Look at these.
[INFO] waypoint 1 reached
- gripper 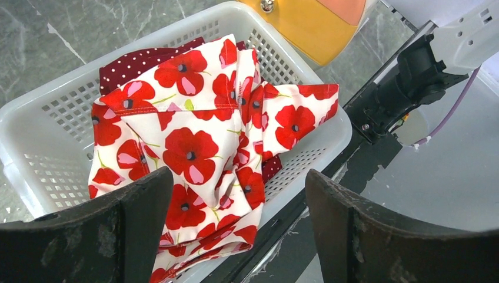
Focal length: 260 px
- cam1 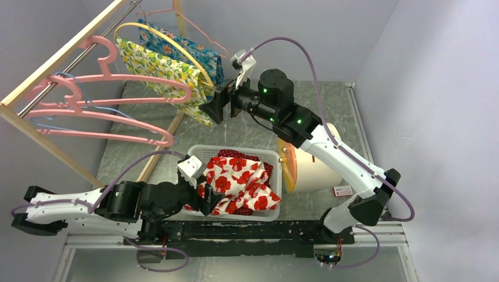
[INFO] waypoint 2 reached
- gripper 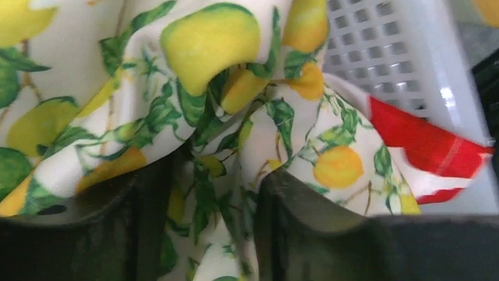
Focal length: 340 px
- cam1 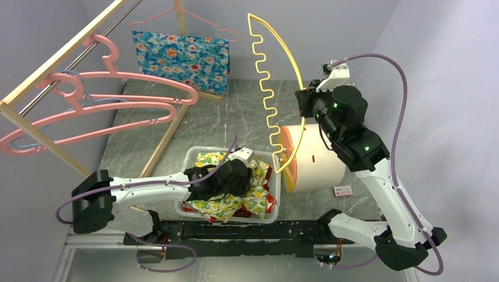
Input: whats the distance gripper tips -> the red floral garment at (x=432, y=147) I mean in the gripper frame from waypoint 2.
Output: 10.4 centimeters
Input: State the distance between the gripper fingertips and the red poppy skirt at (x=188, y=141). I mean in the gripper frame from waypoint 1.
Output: 13.8 centimeters
